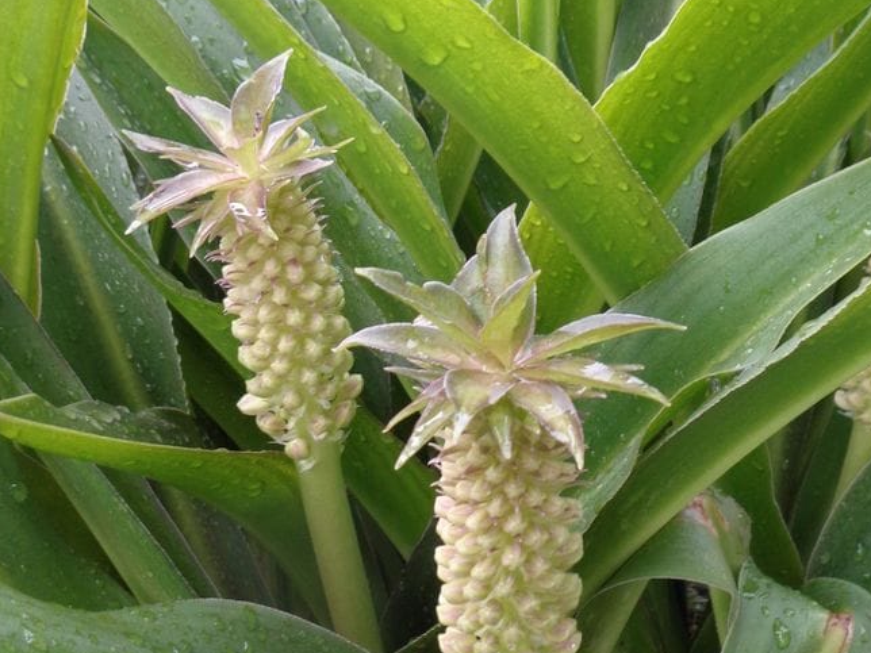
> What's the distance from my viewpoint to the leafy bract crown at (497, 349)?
Roughly 46.9 cm.
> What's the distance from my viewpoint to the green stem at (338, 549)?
Roughly 64.8 cm.
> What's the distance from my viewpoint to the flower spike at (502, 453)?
Roughly 47.1 cm.
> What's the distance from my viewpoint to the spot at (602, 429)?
Roughly 61.1 cm.
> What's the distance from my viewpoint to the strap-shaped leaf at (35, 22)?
Roughly 57.8 cm.
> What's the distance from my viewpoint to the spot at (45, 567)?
Roughly 62.0 cm.
